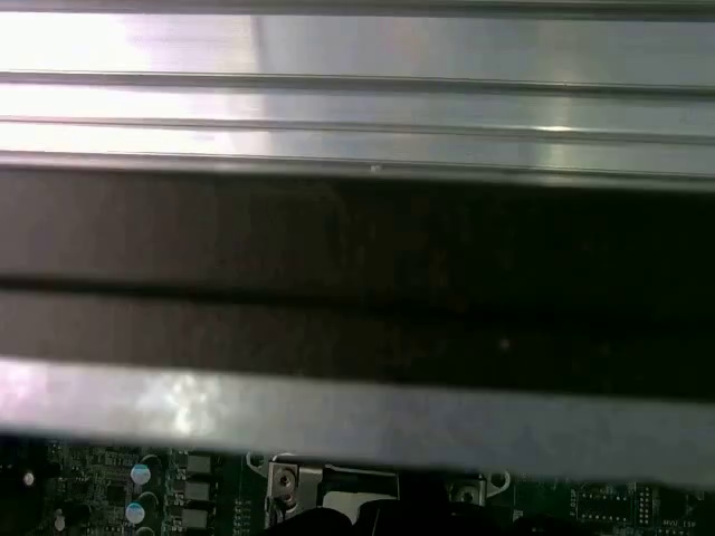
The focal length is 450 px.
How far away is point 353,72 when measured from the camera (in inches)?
8.30

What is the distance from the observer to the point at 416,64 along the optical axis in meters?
0.209

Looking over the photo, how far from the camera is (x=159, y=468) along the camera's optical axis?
0.177m

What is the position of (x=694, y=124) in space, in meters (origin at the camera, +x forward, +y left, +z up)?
(0.199, -0.152, 0.067)

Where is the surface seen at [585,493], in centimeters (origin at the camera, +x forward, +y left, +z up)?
(16.7, -8.7, -8.4)

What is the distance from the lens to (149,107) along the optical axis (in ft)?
0.719

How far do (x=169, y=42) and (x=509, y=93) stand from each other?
167 mm

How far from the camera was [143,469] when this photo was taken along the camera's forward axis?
17.1 centimetres

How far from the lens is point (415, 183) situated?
0.206m

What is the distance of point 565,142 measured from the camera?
205 millimetres

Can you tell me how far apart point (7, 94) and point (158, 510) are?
0.707ft

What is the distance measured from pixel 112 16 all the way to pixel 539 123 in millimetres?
215

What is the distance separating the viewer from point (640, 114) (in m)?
0.201

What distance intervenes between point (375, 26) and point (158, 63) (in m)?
0.108

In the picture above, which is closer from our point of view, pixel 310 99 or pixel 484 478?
pixel 484 478

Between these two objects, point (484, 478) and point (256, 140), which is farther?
point (256, 140)
